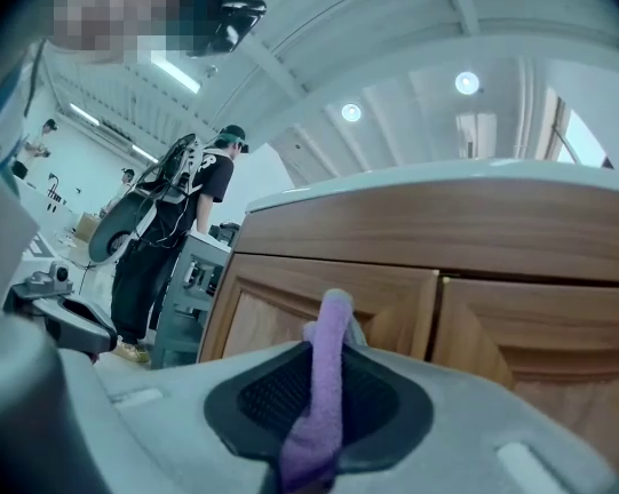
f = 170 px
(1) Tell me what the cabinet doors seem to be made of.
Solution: Brown wood
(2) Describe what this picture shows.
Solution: A gripper holds a purple cloth in front of a brown cabinet with a pale top, while a person in dark clothes and a cap stands at the left in a bright room with other people farther back.
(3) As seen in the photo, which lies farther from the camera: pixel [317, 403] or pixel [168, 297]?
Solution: pixel [168, 297]
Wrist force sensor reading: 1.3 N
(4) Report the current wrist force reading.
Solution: The wrist force sensor reads 1.3 N.
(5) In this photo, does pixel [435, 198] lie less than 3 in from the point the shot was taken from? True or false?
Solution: false
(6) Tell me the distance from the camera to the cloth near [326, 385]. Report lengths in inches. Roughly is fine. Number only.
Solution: 3
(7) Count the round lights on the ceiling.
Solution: There are two round ceiling lights.
